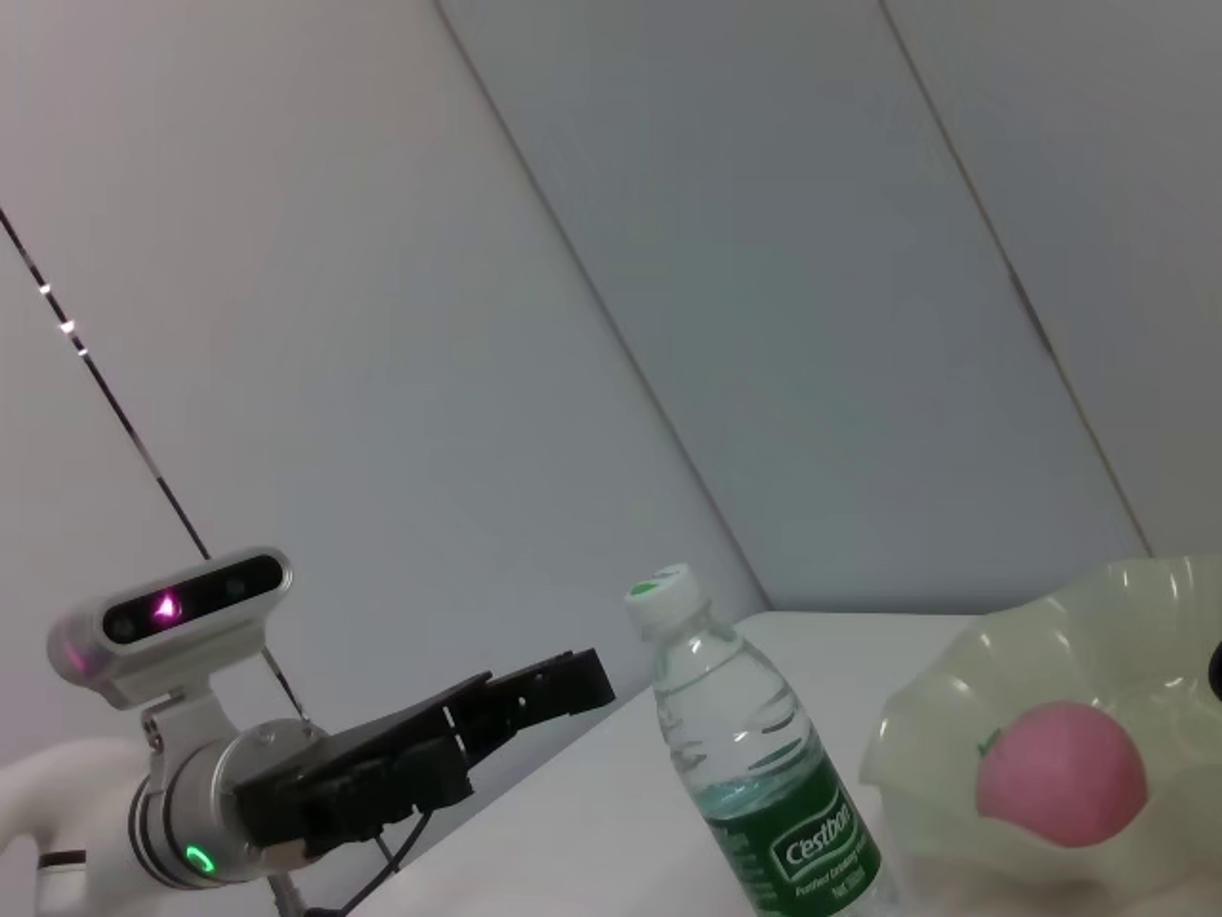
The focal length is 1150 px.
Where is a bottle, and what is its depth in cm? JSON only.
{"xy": [755, 780], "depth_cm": 46.4}
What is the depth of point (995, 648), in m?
0.567
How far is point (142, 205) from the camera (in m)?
0.830
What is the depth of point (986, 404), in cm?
66.5
